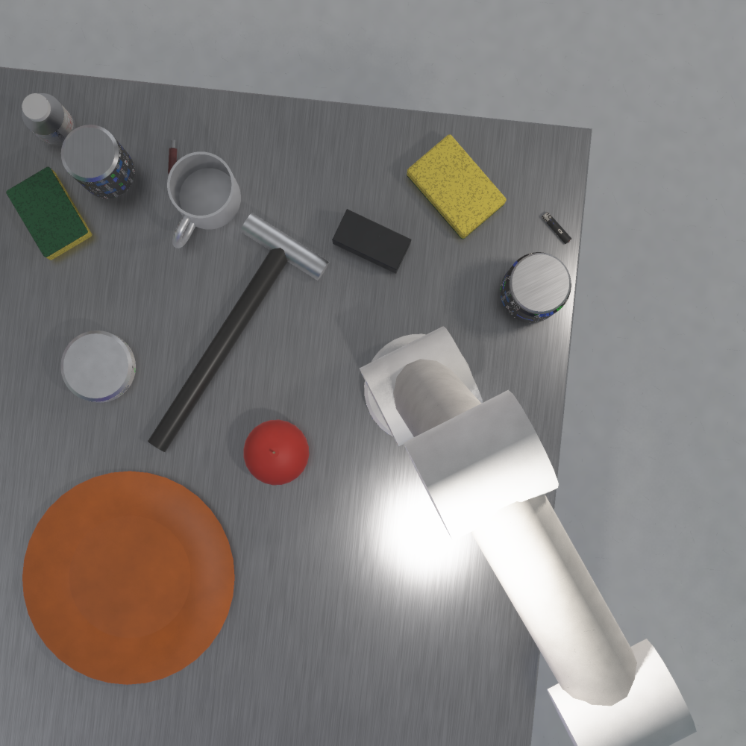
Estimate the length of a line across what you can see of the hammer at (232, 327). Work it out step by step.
Real span ≈ 29.7 cm
Opposite edges: (156, 448), (290, 237)
Apparent span = sqrt((290 - 156)^2 + (448 - 237)^2) = 250 px
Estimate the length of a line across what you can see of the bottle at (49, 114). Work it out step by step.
Real span ≈ 4.6 cm
Opposite edges: (33, 132), (60, 104)
Apparent span = sqrt((60 - 33)^2 + (132 - 104)^2) = 39 px
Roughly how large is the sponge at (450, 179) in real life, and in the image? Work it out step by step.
Real span ≈ 10.6 cm
Opposite edges: (427, 153), (485, 220)
Apparent span = sqrt((485 - 427)^2 + (220 - 153)^2) = 89 px
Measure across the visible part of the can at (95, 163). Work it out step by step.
Real span ≈ 6.3 cm
Opposite edges: (78, 181), (117, 142)
Apparent span = sqrt((117 - 78)^2 + (181 - 142)^2) = 55 px
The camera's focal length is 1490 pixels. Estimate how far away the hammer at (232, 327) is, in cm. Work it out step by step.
Distance from the camera = focal length * real span / apparent span = 1490 * 29.7 / 250 = 177.0 cm
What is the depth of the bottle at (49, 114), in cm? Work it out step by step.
Distance from the camera = focal length * real span / apparent span = 1490 * 4.6 / 39 = 175.7 cm
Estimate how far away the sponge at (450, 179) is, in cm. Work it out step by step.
Distance from the camera = focal length * real span / apparent span = 1490 * 10.6 / 89 = 177.5 cm
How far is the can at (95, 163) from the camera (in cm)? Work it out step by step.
Distance from the camera = focal length * real span / apparent span = 1490 * 6.3 / 55 = 170.7 cm
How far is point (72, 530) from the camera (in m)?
1.784
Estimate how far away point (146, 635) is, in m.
1.783
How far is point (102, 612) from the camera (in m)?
1.784
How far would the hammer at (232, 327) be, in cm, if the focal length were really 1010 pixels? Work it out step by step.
Distance from the camera = focal length * real span / apparent span = 1010 * 29.7 / 250 = 120.0 cm
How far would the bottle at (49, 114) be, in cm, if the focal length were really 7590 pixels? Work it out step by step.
Distance from the camera = focal length * real span / apparent span = 7590 * 4.6 / 39 = 895.2 cm
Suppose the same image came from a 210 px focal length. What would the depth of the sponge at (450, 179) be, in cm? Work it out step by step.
Distance from the camera = focal length * real span / apparent span = 210 * 10.6 / 89 = 25.0 cm
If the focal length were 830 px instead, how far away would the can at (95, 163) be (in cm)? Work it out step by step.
Distance from the camera = focal length * real span / apparent span = 830 * 6.3 / 55 = 95.1 cm
